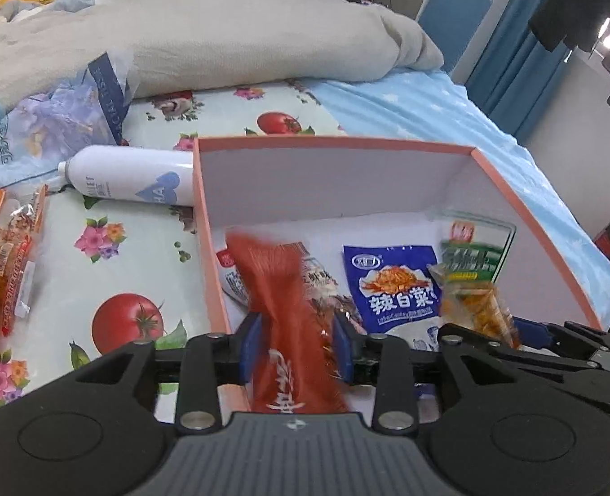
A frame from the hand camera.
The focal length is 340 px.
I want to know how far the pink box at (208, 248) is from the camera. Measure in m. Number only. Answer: 0.200
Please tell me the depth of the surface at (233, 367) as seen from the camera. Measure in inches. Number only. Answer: 3.9
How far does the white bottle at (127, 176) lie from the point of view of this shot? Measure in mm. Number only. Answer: 306
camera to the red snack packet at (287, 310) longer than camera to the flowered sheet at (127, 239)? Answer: No
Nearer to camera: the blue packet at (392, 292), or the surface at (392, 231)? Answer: blue packet at (392, 292)
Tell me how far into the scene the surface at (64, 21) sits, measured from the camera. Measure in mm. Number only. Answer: 461
